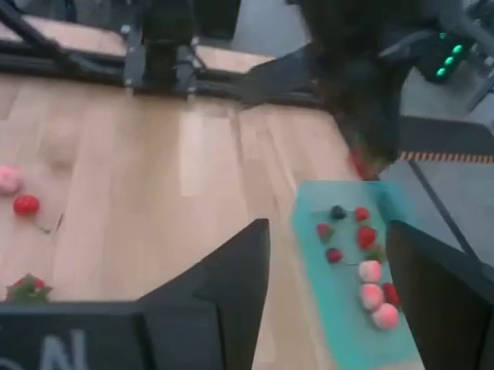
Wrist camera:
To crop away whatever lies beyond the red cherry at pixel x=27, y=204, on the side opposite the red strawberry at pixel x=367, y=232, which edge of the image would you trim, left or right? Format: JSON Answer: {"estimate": "left"}
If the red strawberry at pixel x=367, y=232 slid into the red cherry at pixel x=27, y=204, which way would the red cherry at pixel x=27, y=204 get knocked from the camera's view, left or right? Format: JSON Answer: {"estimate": "left"}
